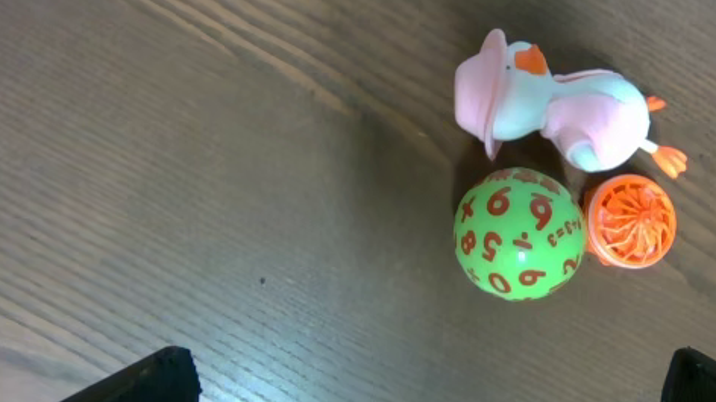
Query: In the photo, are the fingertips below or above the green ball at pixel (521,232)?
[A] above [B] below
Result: [B]
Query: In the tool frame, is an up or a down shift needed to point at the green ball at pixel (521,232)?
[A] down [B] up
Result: [A]
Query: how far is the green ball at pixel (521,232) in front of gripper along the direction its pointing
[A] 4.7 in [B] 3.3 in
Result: [A]
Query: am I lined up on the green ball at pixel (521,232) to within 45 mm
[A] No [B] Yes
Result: [A]
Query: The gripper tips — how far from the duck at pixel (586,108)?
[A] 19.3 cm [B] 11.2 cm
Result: [A]
